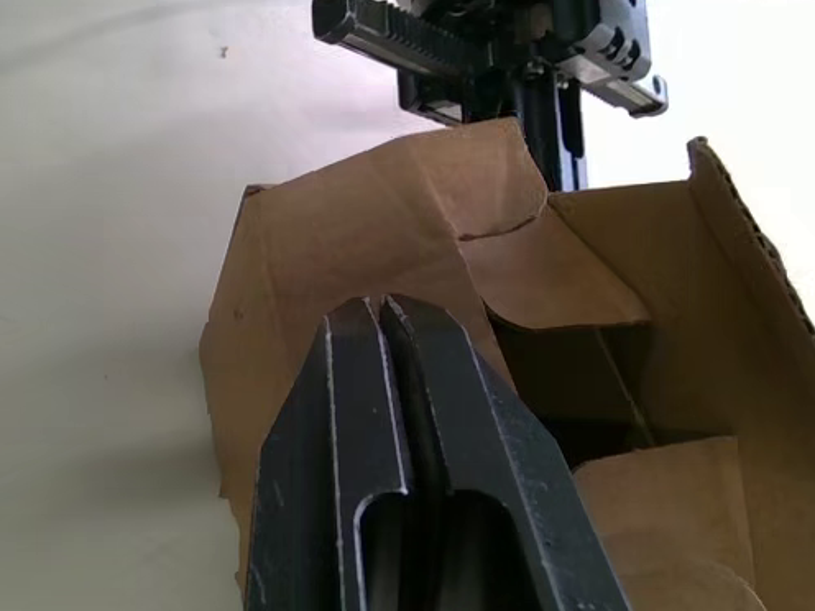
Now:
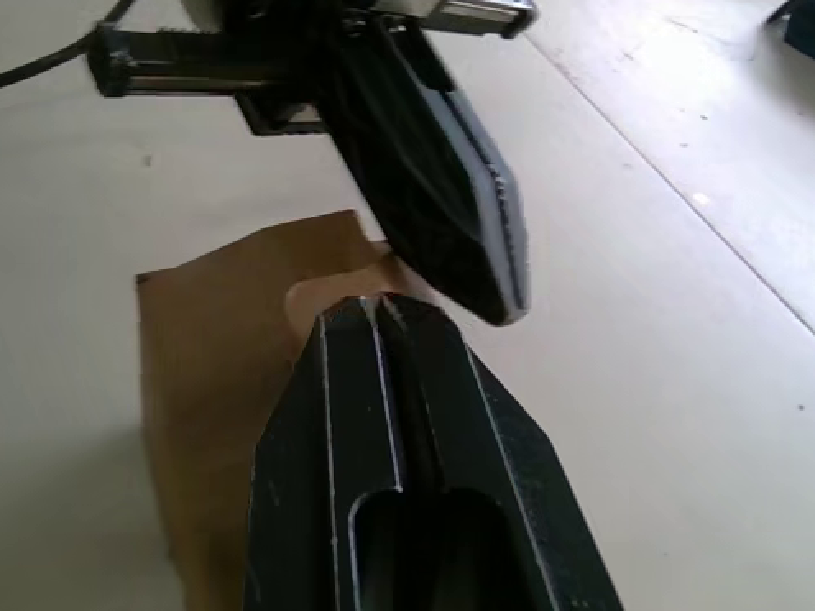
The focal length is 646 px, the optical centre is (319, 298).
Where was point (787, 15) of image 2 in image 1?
out of view
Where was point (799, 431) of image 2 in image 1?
out of view
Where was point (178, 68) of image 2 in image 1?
moved
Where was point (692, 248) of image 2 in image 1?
[797, 234]
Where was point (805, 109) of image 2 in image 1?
out of view
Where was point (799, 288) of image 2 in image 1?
out of view
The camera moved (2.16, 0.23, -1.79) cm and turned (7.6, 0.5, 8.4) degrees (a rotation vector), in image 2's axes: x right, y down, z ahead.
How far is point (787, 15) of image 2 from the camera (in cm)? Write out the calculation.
In image 1: out of view, so can't triangulate
Estimated depth ≈ 40.1 cm
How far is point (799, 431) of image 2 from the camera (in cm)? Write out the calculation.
In image 1: out of view, so can't triangulate
Estimated depth ≈ 21.0 cm
